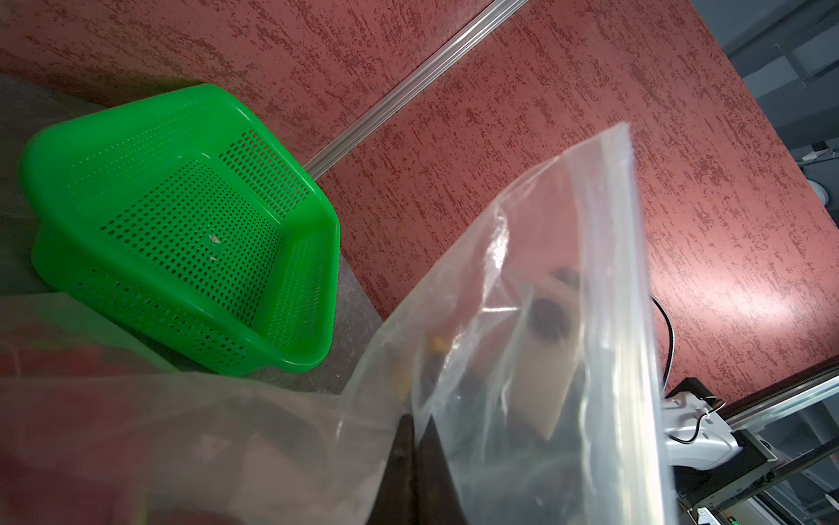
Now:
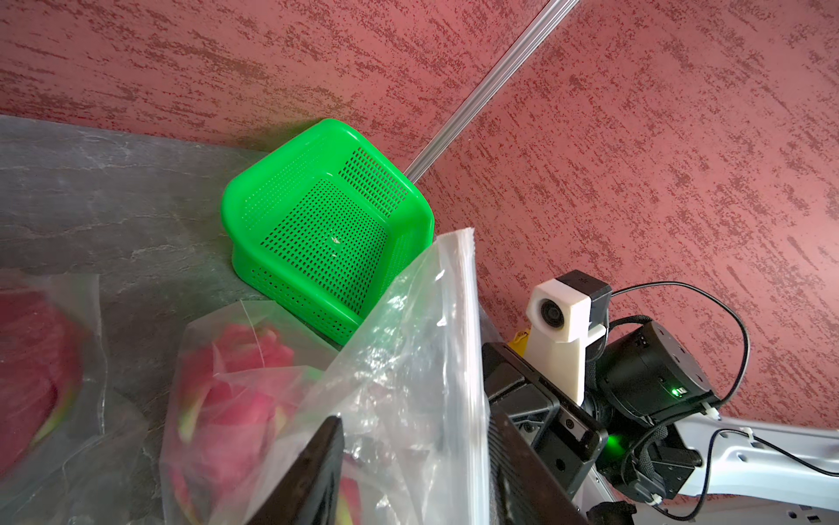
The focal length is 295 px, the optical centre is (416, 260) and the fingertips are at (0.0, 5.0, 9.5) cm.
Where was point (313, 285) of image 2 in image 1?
[189, 293]
